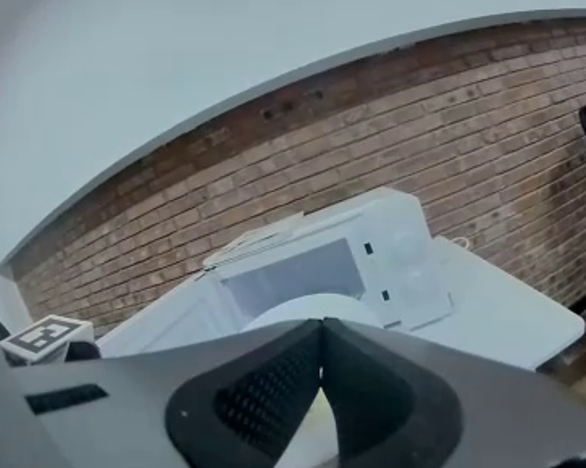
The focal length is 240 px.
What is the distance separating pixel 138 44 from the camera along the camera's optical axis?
0.675 metres

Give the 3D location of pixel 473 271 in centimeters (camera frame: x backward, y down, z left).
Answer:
(-49.0, 10.2, -42.5)

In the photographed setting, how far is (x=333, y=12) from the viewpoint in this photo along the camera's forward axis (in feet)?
1.860

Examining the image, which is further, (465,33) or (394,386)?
(465,33)

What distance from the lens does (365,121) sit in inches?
29.58

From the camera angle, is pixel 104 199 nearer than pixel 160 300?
No

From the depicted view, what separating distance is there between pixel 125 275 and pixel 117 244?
0.149 meters

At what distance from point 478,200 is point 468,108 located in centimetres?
34.6

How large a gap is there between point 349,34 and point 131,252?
4.013 ft

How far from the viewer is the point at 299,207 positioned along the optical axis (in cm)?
85.9

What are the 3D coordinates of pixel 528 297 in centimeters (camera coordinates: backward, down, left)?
(-32.4, 13.2, -42.1)

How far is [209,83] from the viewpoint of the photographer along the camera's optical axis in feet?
2.225

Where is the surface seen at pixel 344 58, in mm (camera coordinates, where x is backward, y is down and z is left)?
(-648, -556, -152)

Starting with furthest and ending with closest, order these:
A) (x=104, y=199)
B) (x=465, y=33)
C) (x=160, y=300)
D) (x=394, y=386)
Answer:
(x=104, y=199) > (x=465, y=33) > (x=160, y=300) > (x=394, y=386)

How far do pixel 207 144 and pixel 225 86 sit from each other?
0.249m

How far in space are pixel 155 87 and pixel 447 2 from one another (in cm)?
103.4

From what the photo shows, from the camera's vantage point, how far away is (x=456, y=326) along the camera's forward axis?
15.01 inches

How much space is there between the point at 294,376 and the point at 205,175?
0.908m

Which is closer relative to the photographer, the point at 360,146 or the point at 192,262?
the point at 360,146

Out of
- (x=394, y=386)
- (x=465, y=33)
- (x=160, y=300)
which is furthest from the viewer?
(x=465, y=33)

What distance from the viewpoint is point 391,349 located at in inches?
3.07

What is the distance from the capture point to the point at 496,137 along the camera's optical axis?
2.207 feet

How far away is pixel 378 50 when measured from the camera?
0.641 meters
